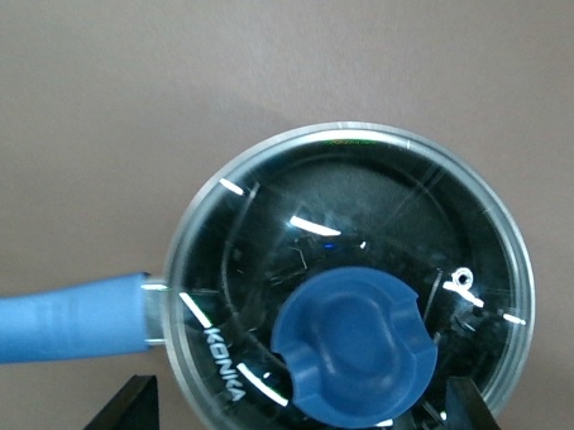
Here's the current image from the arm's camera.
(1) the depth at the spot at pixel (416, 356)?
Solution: 18.7 cm
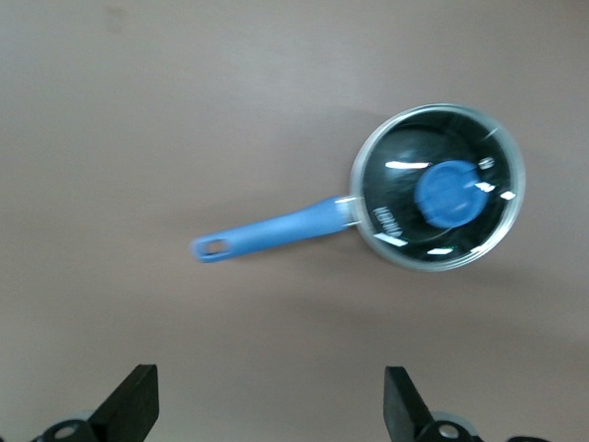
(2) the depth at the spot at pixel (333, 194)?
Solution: 48.7 cm
